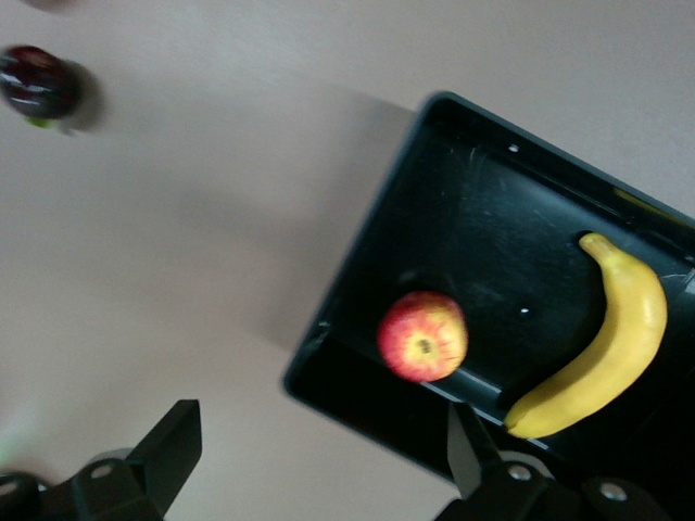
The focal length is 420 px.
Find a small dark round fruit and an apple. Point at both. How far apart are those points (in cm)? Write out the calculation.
Small dark round fruit: pixel (39, 86), depth ≈ 34.5 cm
Apple: pixel (424, 331), depth ≈ 32.8 cm
Gap across the image ≈ 37.2 cm
Depth gap = 34.5 - 32.8 = 1.7 cm
Distance = sqrt(gap across the image^2 + depth gap^2) = sqrt(37.2^2 + 1.7^2) = 37.2 cm
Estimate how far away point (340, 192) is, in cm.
37.6
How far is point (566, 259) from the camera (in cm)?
35.8
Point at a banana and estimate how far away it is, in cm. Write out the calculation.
Location: (626, 344)
Opposite edges: (563, 427), (634, 257)
Size in the image = sqrt((634 - 563)^2 + (427 - 257)^2) = 184 px
Real size ≈ 15.2 cm
Distance = focal length * real size / size in the image = 420 * 15.2 / 184 = 34.7 cm
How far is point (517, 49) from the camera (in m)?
0.324
